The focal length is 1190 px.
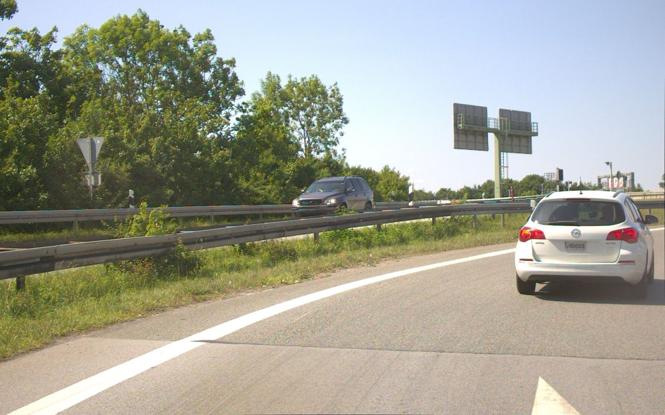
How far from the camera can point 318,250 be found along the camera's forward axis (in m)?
23.4

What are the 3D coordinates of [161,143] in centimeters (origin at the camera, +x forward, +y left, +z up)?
(4215, 600, 213)

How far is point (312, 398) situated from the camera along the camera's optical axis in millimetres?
8521

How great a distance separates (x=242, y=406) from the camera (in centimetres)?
811

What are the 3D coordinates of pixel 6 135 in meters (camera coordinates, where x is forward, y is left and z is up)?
(34.70, 9.46, 1.96)

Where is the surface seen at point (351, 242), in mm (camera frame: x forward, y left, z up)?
(26696, -484, -868)

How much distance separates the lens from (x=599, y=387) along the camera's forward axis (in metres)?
9.25

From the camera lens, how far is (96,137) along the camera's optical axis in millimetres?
37067

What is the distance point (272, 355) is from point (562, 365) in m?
2.55

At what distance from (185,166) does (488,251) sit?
18.7 metres

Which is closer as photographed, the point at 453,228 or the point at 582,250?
the point at 582,250

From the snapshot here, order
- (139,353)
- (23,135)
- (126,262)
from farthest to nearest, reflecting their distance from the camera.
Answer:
1. (23,135)
2. (126,262)
3. (139,353)

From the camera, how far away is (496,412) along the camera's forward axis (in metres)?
8.05

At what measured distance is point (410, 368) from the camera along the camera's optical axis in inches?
392

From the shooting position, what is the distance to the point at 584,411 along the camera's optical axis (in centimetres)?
825

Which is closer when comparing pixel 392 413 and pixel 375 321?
pixel 392 413

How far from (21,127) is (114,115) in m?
7.37

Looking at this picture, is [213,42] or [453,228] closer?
[453,228]

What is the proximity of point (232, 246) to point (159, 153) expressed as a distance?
21336 millimetres

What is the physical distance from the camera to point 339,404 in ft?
27.1

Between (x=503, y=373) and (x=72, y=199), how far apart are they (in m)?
27.7

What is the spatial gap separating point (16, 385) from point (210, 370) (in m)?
1.61

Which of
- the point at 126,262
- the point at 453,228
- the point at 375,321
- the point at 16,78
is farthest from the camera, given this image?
the point at 16,78
